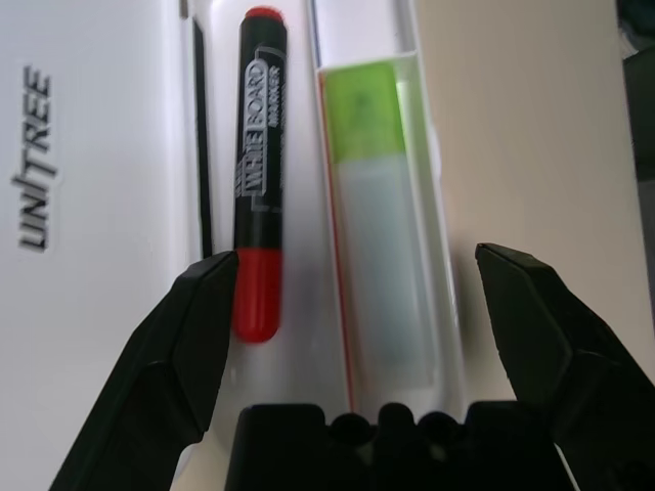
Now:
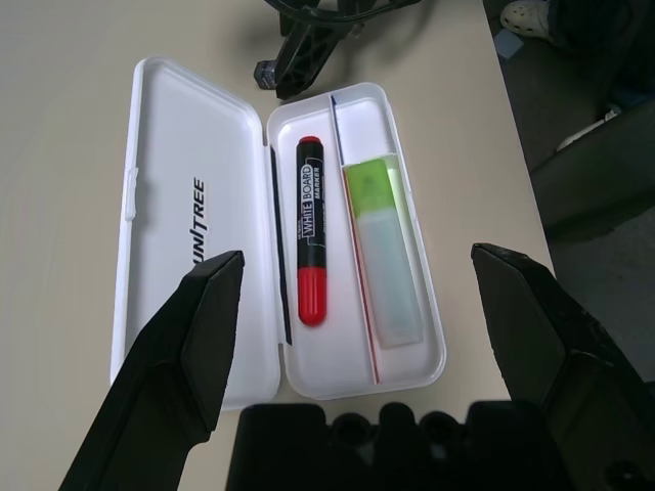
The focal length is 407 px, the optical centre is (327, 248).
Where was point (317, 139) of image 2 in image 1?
[278, 15]
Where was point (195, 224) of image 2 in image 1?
[28, 166]
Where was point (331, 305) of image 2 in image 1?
[286, 311]
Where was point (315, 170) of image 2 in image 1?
[272, 72]
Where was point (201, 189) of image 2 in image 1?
[42, 93]
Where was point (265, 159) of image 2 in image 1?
[184, 42]
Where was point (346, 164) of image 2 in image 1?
[325, 65]
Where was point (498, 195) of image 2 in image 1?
[579, 148]
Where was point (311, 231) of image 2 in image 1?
[259, 184]
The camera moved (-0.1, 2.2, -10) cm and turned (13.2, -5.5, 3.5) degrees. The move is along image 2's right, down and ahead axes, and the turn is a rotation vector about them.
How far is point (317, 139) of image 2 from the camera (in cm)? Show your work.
Same point in image 1: (278, 15)
Lens distortion: small
With the camera's turn undone = (278, 15) rotated by (-13.2, 5.5, -3.5) degrees = (310, 130)
Parallax in y = 130 - 139 = -9 px, too small to triangulate
Depth by eye ≈ 26.8 cm
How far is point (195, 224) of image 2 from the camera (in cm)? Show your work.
Same point in image 1: (28, 166)
Lens distortion: small
With the camera's turn undone = (28, 166) rotated by (-13.2, 5.5, -3.5) degrees = (87, 279)
Parallax in x = 87 - 195 = -108 px
Pixels from centre = 87 - 327 = -240 px
Depth = (focal length · move right - pixels from centre · move ahead) / parallax = (407 · (-0.1) - (-240) · (-10)) / (-108) = (-40.7 - 2400) / (-108) = -2440.7 / (-108) = 22.6 cm
